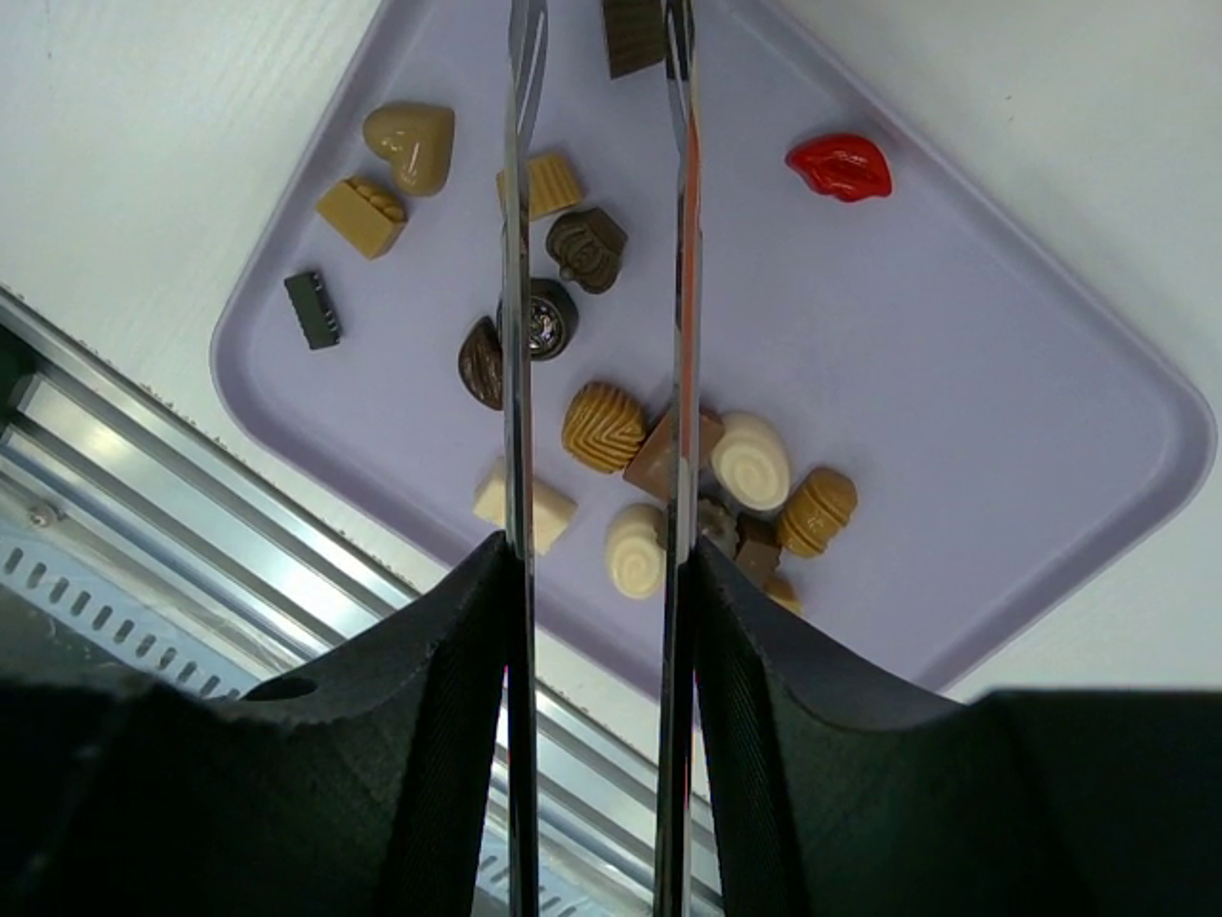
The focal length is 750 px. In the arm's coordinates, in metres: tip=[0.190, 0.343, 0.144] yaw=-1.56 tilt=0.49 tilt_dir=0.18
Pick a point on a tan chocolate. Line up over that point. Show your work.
Tan chocolate: pixel (821, 507)
Spot straight below the gripper: (639, 371)
Gap right in the picture ≈ 0.067 m
Gap up in the picture ≈ -0.046 m
Picture right, in the arm's axes = (cos(yaw), sin(yaw)) = (cos(-1.56), sin(-1.56)) = (0.011, -1.000)
Picture up, in the arm's axes = (-sin(yaw), cos(yaw)) = (1.000, 0.011)
Move = gap right × picture right + gap up × picture up = 0.067 × (0.011, -1.000) + (-0.046) × (1.000, 0.011) = (-0.045, -0.068) m
Goal = tip + move = (0.190, 0.343) + (-0.045, -0.068) = (0.145, 0.275) m
Length of the move = √((-0.045)² + (-0.068)²) = 0.082 m
Lined up before moving (within 0.02 m)? 0.082 ≥ 0.02, so no
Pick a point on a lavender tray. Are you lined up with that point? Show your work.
Lavender tray: pixel (923, 354)
Spot straight below the gripper: (639, 371)
Gap right in the picture ≈ 0.097 m
Gap up in the picture ≈ 0.009 m
Picture right, in the arm's axes = (cos(yaw), sin(yaw)) = (cos(-1.56), sin(-1.56)) = (0.011, -1.000)
Picture up, in the arm's axes = (-sin(yaw), cos(yaw)) = (1.000, 0.011)
Move = gap right × picture right + gap up × picture up = 0.097 × (0.011, -1.000) + 0.009 × (1.000, 0.011) = (0.010, -0.097) m
Goal = tip + move = (0.190, 0.343) + (0.010, -0.097) = (0.200, 0.246) m
Length of the move = √(0.010² + (-0.097)²) = 0.098 m
Lined up (within 0.02 m)? 0.098 ≥ 0.02, so no
